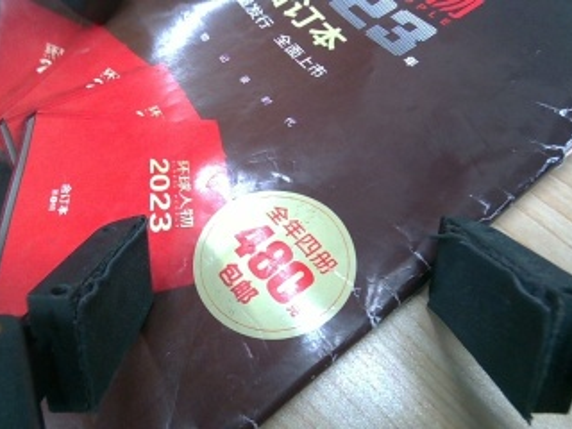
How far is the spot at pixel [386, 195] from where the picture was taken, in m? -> 0.116 m from the camera.
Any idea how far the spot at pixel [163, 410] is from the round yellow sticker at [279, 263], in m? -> Roughly 0.046 m.
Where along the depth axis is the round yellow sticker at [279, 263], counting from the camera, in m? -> Roughly 0.106 m.
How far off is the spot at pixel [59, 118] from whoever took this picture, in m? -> Looks like 0.115 m.
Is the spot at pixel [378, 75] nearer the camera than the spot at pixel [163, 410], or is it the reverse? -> The spot at pixel [163, 410] is closer to the camera.
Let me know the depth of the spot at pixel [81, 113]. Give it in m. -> Estimated at 0.117 m.
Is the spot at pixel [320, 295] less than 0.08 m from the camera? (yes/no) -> no
